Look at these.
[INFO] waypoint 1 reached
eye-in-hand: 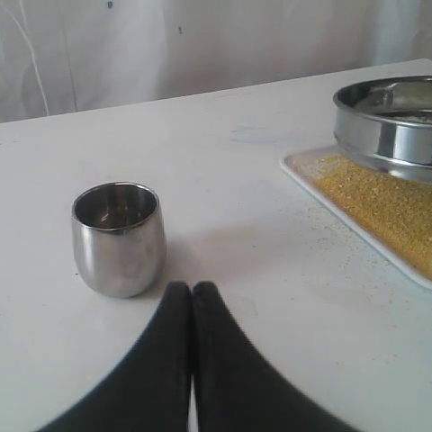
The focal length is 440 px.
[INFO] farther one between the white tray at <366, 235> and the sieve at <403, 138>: the white tray
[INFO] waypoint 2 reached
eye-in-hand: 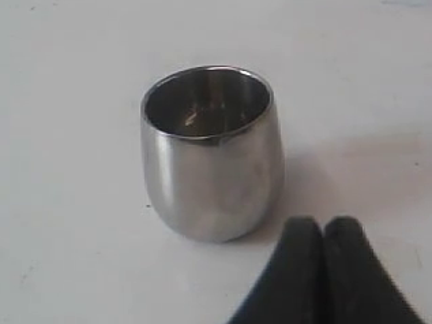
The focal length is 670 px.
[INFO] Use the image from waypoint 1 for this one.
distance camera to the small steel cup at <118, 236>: 31.2 cm
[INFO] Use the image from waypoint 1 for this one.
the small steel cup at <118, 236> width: 7.0 cm
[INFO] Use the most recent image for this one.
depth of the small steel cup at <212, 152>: 31.3 cm
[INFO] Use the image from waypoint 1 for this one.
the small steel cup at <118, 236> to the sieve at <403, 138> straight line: 20.9 cm
